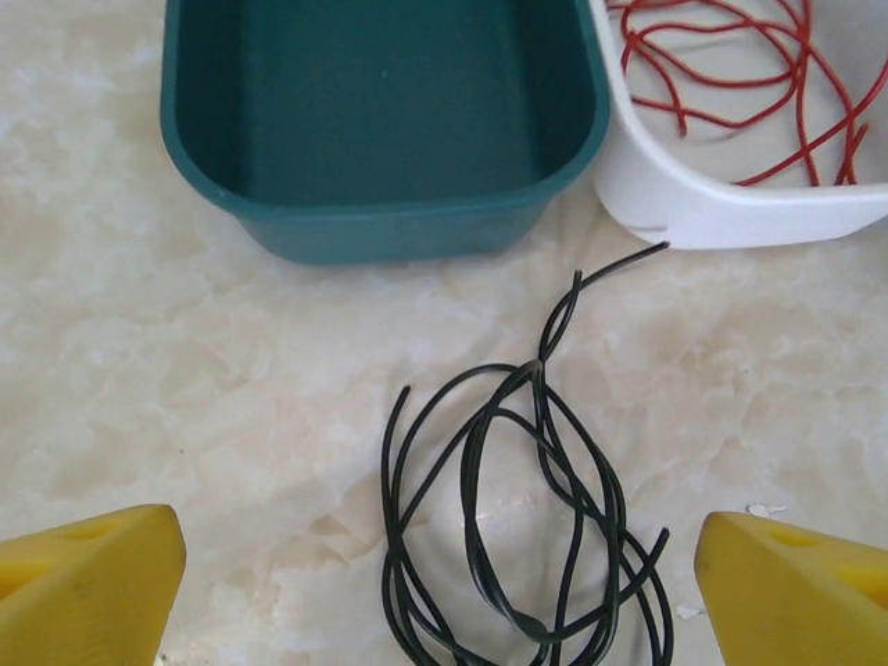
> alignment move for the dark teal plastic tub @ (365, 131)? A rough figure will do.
Shift 1in to the left and 2in up.
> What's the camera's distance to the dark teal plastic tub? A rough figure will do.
The dark teal plastic tub sits about 11in away.
